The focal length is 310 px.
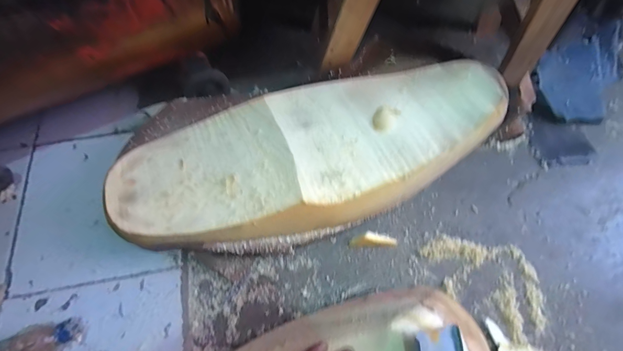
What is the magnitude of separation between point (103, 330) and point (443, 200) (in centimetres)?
62.3

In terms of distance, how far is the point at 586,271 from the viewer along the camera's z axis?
53.2cm

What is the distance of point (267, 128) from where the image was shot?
53.7cm

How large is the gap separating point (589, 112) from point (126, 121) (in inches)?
38.88

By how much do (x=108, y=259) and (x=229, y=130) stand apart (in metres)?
0.311

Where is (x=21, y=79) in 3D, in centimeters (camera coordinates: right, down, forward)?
(-44.4, -14.6, 46.8)

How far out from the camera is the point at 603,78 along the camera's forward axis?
68.7 cm

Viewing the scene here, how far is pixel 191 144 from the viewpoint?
538 mm

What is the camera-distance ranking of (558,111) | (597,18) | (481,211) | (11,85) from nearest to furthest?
(11,85) → (481,211) → (558,111) → (597,18)

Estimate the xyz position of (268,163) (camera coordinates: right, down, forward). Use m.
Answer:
(-0.072, -0.020, 0.511)

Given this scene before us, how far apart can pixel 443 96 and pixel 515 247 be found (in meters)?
0.300

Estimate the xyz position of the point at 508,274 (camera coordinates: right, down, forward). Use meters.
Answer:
(0.340, 0.172, 0.530)

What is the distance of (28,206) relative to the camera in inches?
22.47

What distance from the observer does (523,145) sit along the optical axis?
638 millimetres

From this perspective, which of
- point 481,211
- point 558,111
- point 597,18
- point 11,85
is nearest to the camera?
point 11,85

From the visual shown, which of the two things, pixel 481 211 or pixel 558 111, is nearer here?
pixel 481 211

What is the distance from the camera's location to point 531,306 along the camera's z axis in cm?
50.7

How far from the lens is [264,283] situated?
534 millimetres

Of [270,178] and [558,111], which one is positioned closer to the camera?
[270,178]

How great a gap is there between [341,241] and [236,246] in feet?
0.613

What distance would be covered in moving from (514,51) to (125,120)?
78.9 centimetres

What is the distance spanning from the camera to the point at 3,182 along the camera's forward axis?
1.815 feet

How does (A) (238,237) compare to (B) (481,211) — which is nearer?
(A) (238,237)
